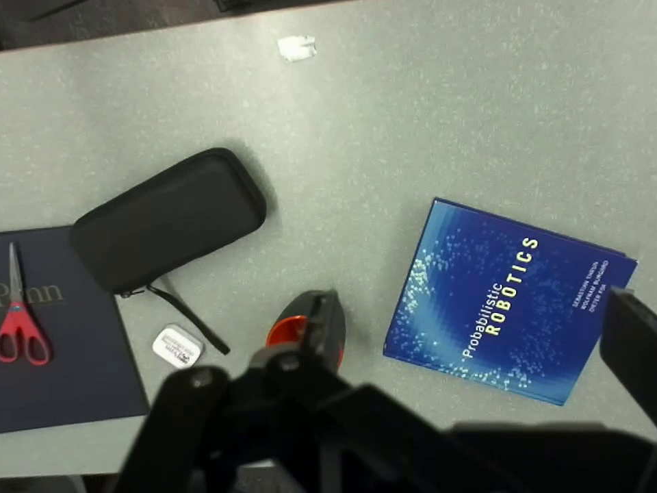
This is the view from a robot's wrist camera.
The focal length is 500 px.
Any idea how far the blue book at (507, 302) is from the spot at (288, 329)? Tell me briefly.
26.2 centimeters or so.
farther from camera: the spot at (74, 376) or the blue book at (507, 302)? Answer in a sentence.
It's the spot at (74, 376).
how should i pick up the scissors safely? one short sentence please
grab them by the red handles and keep clear of the metal blades.
What is the distance between the spot at (87, 81) and the spot at (74, 376), measured point to point? Answer in a sentence.
I'd say 40.0 centimeters.
distance camera the spot at (87, 81)
Tell me briefly.
Depth: 59.5 centimeters.
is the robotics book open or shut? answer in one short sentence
the book is shut, lying flat with its front cover up.
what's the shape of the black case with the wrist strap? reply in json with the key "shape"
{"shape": "rounded rectangle"}
